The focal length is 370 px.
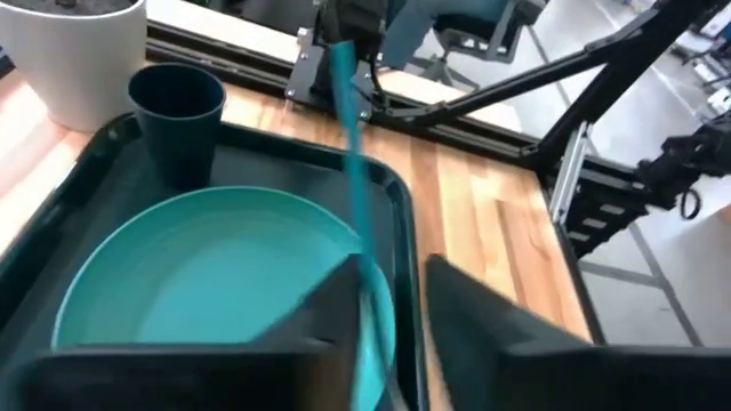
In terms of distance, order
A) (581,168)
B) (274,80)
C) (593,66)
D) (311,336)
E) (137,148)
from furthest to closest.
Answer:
(581,168) > (274,80) > (593,66) > (137,148) > (311,336)

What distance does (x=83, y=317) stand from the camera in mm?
253

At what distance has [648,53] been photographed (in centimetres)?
45.0

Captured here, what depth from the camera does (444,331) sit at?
0.09 metres

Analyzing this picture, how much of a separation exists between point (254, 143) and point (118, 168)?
144 millimetres

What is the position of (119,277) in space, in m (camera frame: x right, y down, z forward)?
(-0.192, 0.054, 0.283)

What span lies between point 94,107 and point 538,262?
548mm

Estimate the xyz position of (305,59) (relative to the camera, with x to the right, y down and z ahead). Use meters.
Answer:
(-0.097, -0.230, 0.571)

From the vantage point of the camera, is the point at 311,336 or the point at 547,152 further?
the point at 547,152

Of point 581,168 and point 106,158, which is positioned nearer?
point 106,158

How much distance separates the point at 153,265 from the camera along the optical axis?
0.30 m

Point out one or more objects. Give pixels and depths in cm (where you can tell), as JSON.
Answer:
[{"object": "black cup", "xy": [177, 105], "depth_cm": 35.7}, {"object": "white plant pot", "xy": [69, 57], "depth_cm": 32.7}, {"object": "spoon", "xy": [358, 195]}]

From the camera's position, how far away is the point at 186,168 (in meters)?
0.35

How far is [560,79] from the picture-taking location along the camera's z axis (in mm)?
484

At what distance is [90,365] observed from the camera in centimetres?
3.4

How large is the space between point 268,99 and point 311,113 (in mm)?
63

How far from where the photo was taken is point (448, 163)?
557 mm

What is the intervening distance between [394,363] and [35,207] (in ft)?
1.17
